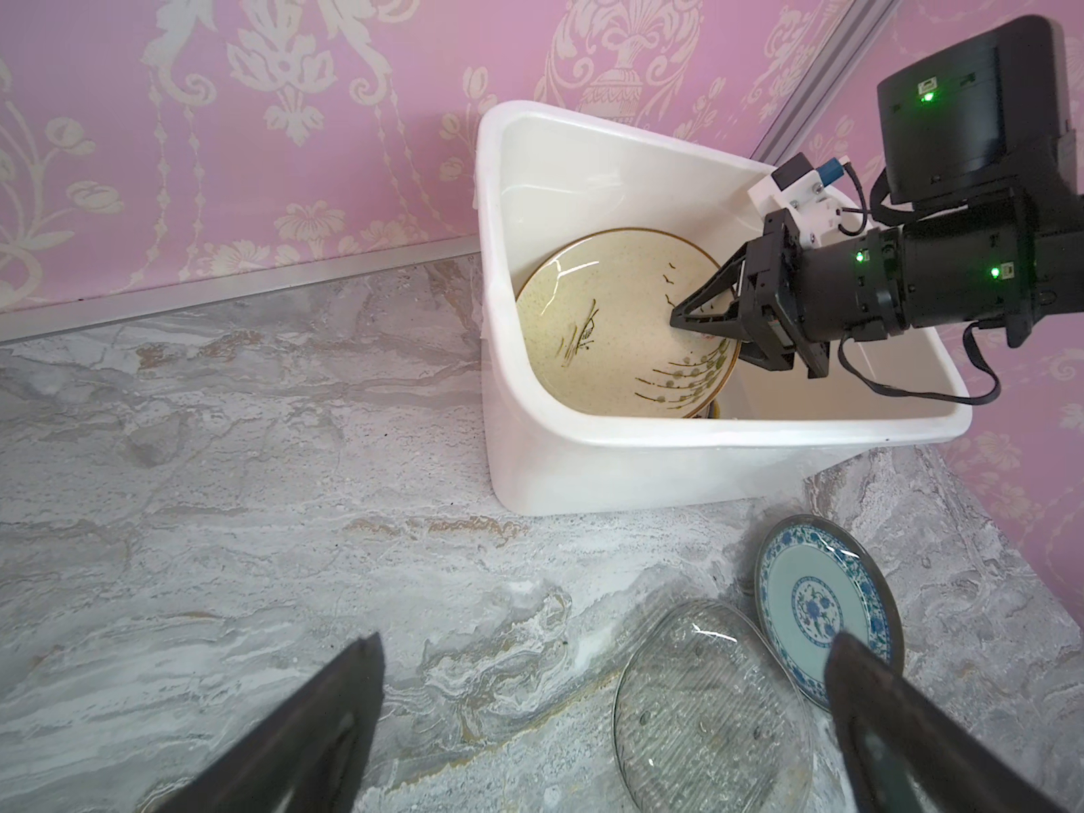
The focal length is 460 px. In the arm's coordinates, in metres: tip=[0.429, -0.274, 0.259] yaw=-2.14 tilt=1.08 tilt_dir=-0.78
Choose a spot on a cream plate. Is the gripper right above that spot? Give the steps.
Cream plate: at (606, 316)
Going straight down, the gripper lands at: (467, 697)
Offset right in the image ≈ 0.064 m
Offset up in the image ≈ 0.247 m
Image right, in the arm's axes = (cos(yaw), sin(yaw)) = (cos(-2.14), sin(-2.14)) = (-0.539, -0.842)
Image up, in the arm's axes = (-sin(yaw), cos(yaw)) = (0.842, -0.539)
Move = offset right * image right + offset up * image up = 0.064 * (-0.539, -0.842) + 0.247 * (0.842, -0.539) = (0.173, -0.187) m
Goal = tip + move = (0.429, -0.274) + (0.173, -0.187) = (0.602, -0.461) m
Length of the move = sqrt(0.173^2 + (-0.187)^2) = 0.255 m
Lined up (within 0.02 m)? 0.255 >= 0.02, so no
